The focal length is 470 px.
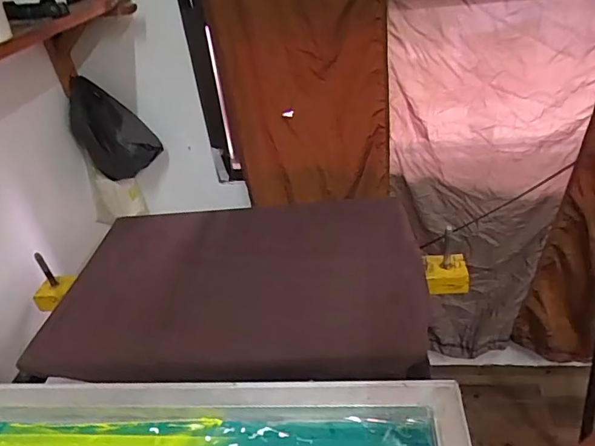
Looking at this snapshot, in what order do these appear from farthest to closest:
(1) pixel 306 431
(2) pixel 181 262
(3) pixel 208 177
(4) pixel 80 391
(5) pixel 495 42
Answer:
(3) pixel 208 177 → (5) pixel 495 42 → (2) pixel 181 262 → (4) pixel 80 391 → (1) pixel 306 431

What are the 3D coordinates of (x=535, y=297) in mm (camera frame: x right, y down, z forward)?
(671, 210, 1318)

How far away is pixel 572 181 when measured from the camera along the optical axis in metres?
1.082

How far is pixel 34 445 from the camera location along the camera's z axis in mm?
598

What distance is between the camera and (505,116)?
1.067 metres

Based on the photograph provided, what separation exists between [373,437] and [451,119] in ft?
2.561

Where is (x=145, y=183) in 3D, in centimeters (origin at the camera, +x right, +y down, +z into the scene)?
(-40.9, -10.5, 125.6)

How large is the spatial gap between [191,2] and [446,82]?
58.3 cm

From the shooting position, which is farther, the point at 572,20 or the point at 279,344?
the point at 572,20

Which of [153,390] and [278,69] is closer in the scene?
[153,390]

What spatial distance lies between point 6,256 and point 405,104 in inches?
35.72

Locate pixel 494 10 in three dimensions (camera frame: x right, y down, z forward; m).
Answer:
(0.427, -0.459, 1.014)

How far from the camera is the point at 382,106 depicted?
1.116 metres

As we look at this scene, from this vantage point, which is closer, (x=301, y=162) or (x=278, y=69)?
(x=278, y=69)

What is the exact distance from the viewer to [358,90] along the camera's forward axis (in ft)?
3.700

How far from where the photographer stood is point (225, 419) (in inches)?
23.22

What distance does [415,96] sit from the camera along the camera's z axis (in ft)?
3.513

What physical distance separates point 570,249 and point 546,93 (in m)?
0.433

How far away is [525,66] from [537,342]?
0.846 meters

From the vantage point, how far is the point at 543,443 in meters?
1.384

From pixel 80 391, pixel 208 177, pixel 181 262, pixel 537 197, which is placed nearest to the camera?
pixel 80 391

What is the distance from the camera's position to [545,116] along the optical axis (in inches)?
41.12

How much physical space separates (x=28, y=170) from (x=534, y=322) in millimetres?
1384
